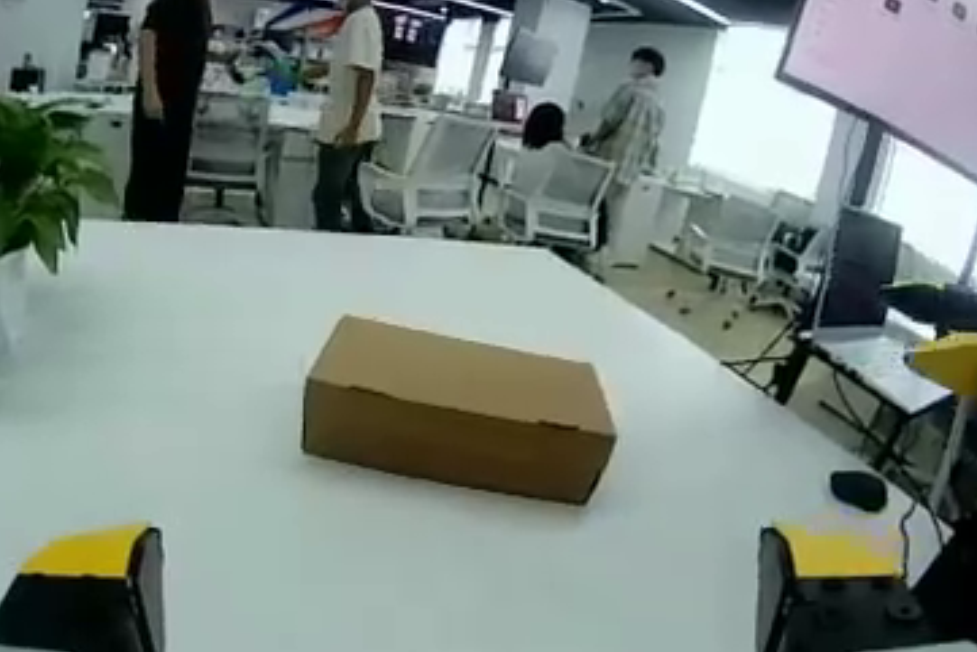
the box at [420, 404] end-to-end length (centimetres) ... 29.0
